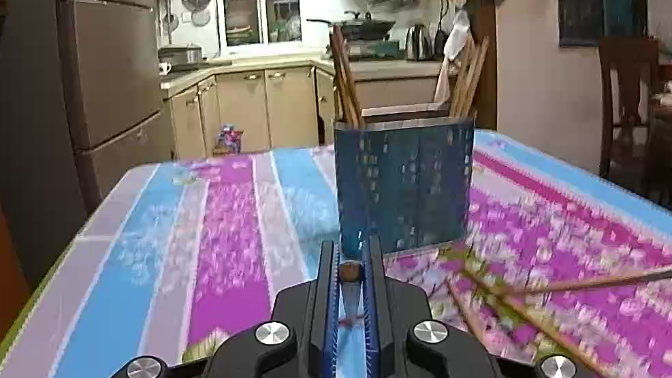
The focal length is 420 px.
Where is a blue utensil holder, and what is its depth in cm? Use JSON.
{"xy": [404, 169], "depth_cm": 40.8}
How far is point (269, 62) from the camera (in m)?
3.24
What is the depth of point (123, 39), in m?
1.04
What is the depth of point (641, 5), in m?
1.95
